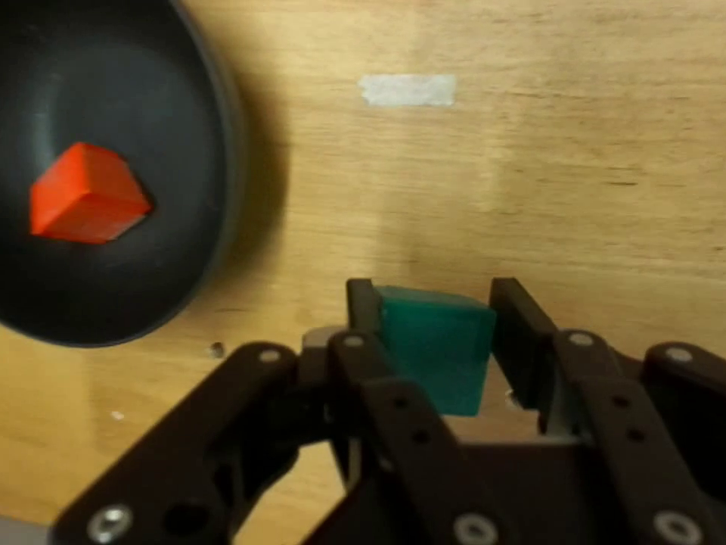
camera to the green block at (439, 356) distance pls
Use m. 0.159
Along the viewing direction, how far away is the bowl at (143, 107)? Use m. 0.266
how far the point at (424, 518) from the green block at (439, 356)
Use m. 0.089
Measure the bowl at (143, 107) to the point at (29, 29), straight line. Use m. 0.059
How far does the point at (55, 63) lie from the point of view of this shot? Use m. 0.264
